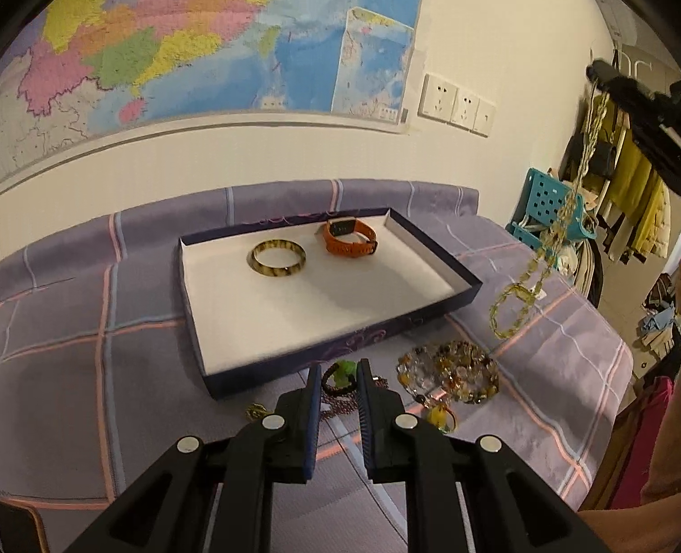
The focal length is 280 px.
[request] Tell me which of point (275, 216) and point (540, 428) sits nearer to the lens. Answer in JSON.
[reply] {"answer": "point (540, 428)"}
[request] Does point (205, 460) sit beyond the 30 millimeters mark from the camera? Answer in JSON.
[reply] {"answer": true}
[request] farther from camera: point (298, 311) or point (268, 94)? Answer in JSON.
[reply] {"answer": "point (268, 94)"}
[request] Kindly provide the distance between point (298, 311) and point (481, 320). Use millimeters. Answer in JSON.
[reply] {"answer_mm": 207}
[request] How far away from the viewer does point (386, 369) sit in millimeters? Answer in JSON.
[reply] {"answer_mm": 219}
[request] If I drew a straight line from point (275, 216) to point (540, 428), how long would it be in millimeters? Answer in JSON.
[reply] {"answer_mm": 428}
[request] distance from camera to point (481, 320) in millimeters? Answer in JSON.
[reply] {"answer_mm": 289}
